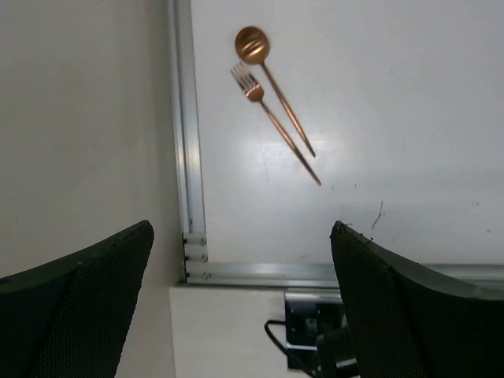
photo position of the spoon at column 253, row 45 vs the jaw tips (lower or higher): Higher.
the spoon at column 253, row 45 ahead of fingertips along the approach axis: 14 inches.
